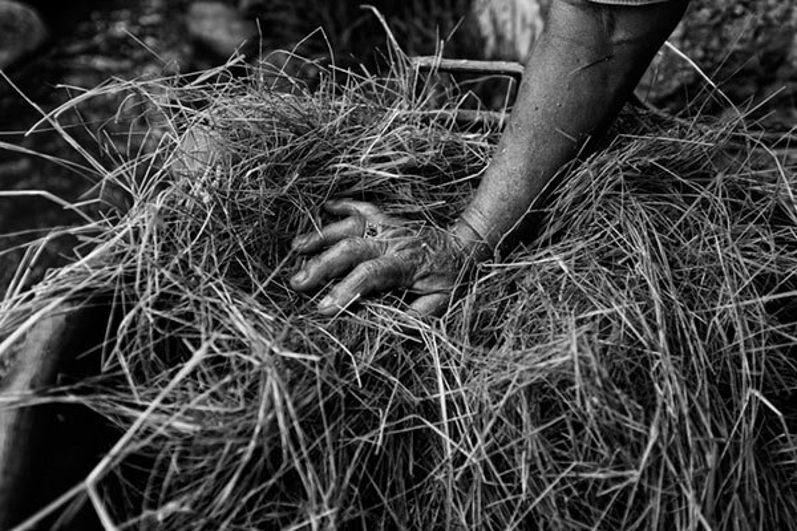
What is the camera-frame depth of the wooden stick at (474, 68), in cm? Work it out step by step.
Edge pixels: (410, 62), (524, 69)
Real size parallel to the image plane ≈ 18.7 cm
Size in the image = sqrt((524 - 410)^2 + (69 - 62)^2) = 114 px
Focal length ≈ 830 px
Depth = focal length * real size / size in the image = 830 * 18.7 / 114 = 136.1 cm
